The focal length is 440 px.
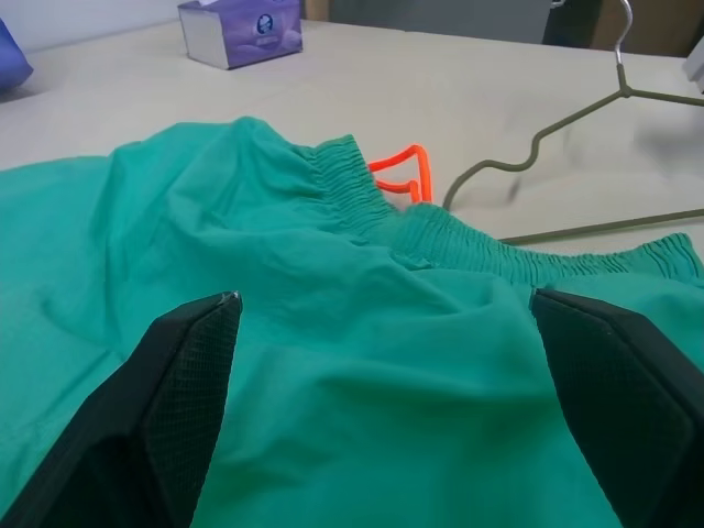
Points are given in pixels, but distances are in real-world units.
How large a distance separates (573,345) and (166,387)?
0.075 meters

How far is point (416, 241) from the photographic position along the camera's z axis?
19.0 cm

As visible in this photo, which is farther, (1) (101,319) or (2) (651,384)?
(1) (101,319)

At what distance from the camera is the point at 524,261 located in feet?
0.596

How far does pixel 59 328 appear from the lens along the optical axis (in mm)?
154

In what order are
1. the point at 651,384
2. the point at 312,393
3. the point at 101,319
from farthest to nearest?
the point at 101,319 → the point at 312,393 → the point at 651,384

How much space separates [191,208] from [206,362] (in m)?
0.139

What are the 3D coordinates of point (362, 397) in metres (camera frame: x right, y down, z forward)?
(0.003, 0.037, 0.121)

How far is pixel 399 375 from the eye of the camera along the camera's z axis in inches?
4.82

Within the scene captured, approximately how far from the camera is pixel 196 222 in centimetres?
19.3

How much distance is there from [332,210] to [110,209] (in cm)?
11.7

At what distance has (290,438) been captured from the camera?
11.6 centimetres

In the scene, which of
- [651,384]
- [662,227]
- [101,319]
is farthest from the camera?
[662,227]

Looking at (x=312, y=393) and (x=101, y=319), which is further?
(x=101, y=319)

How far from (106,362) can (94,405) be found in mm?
101

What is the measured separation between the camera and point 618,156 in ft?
0.931

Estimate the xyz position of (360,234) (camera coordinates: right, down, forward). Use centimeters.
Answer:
(0.4, -1.4, 19.8)

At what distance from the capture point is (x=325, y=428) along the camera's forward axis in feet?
0.387

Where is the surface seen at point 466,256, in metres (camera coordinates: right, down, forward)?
(0.049, -0.004, 0.185)

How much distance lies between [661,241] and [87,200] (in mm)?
282

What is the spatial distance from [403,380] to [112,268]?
0.131m

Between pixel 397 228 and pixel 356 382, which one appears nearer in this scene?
pixel 356 382

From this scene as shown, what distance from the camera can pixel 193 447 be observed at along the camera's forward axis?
0.239ft
